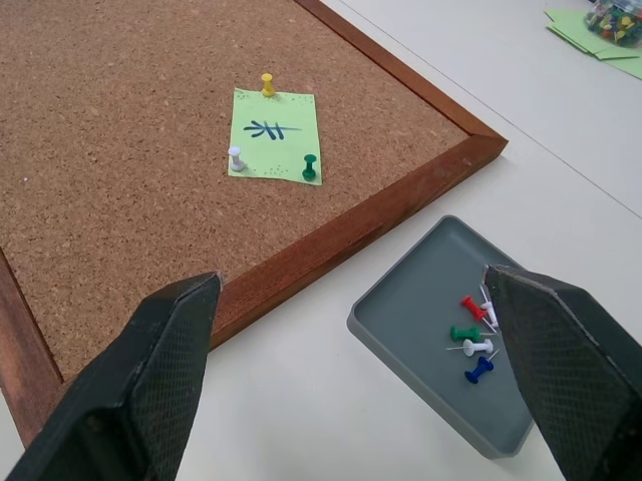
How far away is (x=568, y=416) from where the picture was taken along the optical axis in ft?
0.23

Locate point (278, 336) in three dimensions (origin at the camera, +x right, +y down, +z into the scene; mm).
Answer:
(-17, 44, 182)

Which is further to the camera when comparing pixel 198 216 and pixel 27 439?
pixel 198 216

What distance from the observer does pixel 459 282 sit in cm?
20.8

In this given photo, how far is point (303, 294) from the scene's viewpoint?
0.20 m

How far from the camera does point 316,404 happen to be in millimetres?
169

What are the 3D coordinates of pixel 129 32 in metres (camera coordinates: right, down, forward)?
(-0.131, -0.149, 0.275)

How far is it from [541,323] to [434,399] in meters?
0.11

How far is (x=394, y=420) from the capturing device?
170 millimetres

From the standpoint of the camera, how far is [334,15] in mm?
319

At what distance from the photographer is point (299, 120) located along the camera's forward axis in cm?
24.6

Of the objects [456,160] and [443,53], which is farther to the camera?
[443,53]

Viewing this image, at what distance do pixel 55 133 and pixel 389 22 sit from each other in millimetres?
284

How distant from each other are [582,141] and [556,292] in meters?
0.28

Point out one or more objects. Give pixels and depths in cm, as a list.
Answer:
- green note (274, 135): 23.7 cm
- dark-grey tray (401, 321): 19.2 cm

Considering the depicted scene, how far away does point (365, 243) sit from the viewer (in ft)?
0.69

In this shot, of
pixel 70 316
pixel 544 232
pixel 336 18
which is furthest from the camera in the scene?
pixel 336 18

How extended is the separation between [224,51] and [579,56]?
33.3 cm
